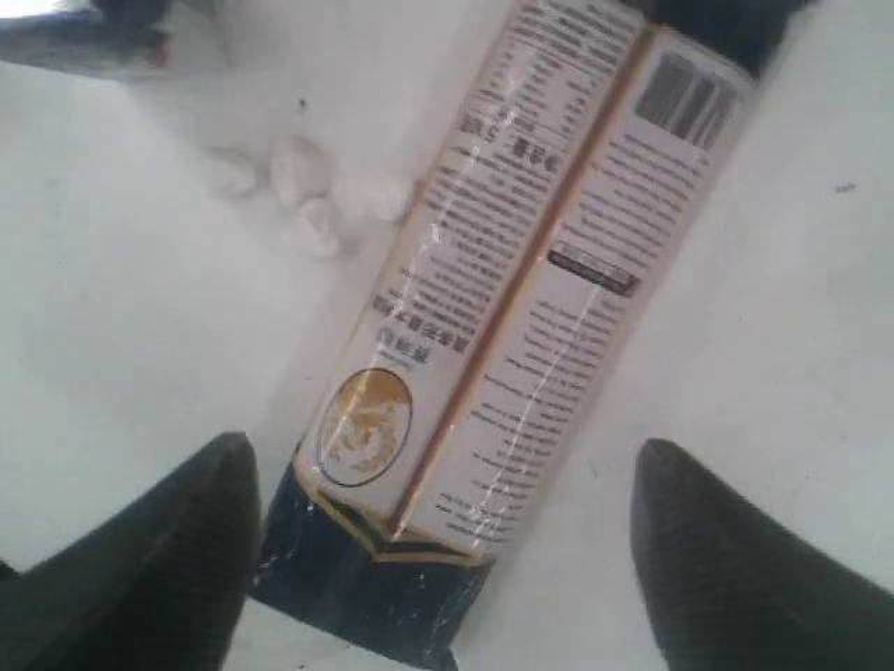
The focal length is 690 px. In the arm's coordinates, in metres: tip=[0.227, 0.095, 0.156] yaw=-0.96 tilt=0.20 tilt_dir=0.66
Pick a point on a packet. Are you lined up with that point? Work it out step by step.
Packet: at (516, 278)
Going straight down, the gripper lands at: (441, 343)
Gap right in the picture ≈ 0.025 m
Gap up in the picture ≈ 0.022 m
Picture right, in the arm's axes = (cos(yaw), sin(yaw)) = (cos(-0.96), sin(-0.96)) = (0.574, -0.819)
Picture up, in the arm's axes = (-sin(yaw), cos(yaw)) = (0.819, 0.574)
Move = gap right × picture right + gap up × picture up = 0.025 × (0.574, -0.819) + 0.022 × (0.819, 0.574) = (0.032, -0.008) m
Target = tip + move = (0.227, 0.095) + (0.032, -0.008) = (0.259, 0.087) m
Distance to move = √(0.032² + (-0.008)²) = 0.033 m
Lined up (within 0.02 m)? 0.033 ≥ 0.02, so no
